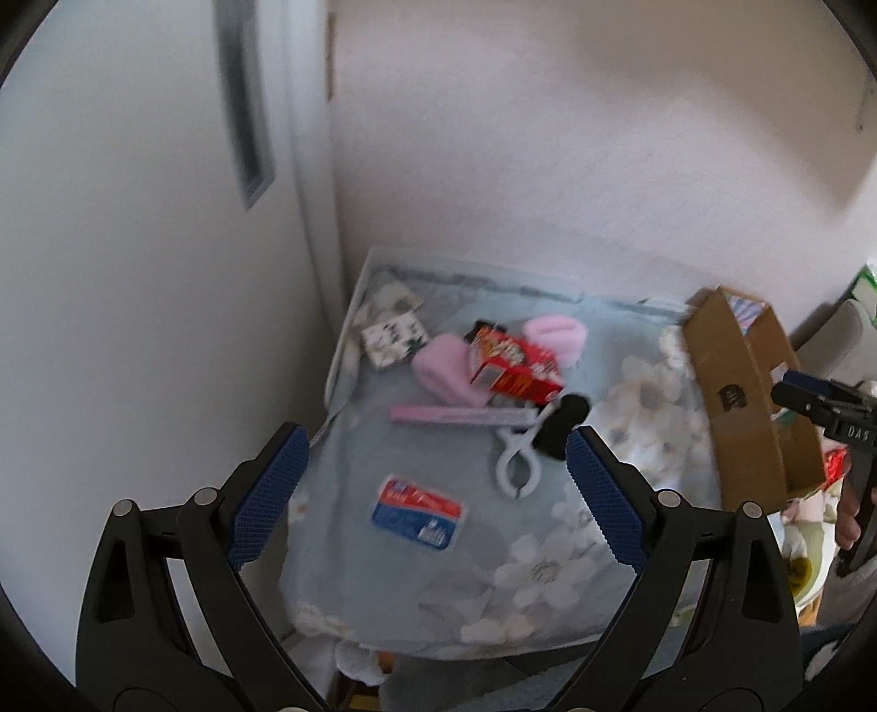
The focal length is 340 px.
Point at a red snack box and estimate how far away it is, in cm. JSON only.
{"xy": [513, 367], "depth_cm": 28.4}
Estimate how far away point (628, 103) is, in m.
0.197
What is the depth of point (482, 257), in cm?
36.7
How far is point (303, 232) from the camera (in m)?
0.310
